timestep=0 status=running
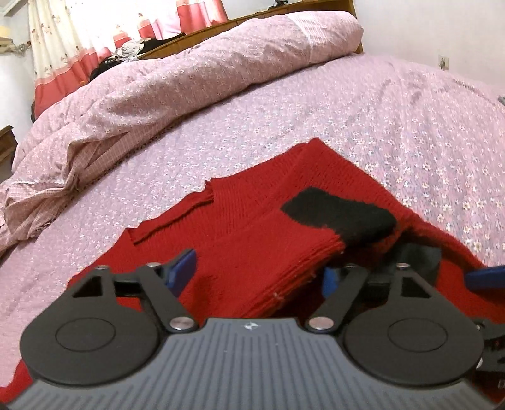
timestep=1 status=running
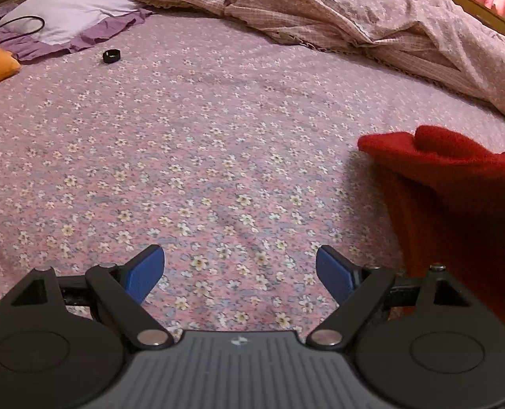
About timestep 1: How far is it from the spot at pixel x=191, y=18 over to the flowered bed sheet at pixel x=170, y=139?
0.449 metres.
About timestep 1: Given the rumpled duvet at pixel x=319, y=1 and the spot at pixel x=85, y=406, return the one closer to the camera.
The spot at pixel x=85, y=406.
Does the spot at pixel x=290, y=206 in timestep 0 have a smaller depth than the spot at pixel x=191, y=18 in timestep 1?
Yes.
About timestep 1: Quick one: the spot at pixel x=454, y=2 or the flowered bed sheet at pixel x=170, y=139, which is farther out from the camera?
The spot at pixel x=454, y=2.
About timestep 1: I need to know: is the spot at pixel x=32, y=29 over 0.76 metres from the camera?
No.
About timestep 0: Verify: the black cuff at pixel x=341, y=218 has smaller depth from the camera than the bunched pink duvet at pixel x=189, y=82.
Yes.
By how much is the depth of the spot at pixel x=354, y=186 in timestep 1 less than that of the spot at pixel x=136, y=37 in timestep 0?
1.631 metres.
